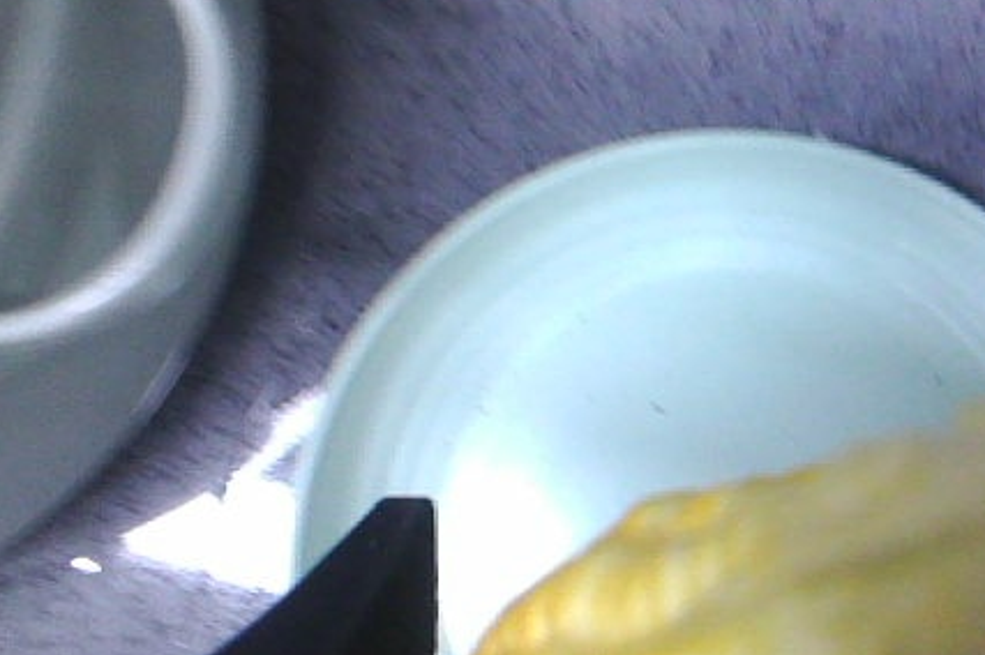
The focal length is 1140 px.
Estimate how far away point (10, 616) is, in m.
0.29
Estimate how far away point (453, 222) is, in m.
0.30
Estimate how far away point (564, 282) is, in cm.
28.5
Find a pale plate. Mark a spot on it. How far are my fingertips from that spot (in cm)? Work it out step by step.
Where the fingertips would meet: at (648, 584), depth ≈ 12.0 cm
Pale plate: at (695, 310), depth ≈ 28.6 cm
Forward = object depth - fingertip depth = 28.6 - 12.0 = 16.6 cm
Right of the fingertips ≈ 1.2 cm
Down from the fingertips ≈ -2.7 cm
Straight-line distance = sqrt(forward^2 + right^2 + down^2) = sqrt(16.6^2 + 1.2^2 + (-2.7)^2) = 16.9 cm
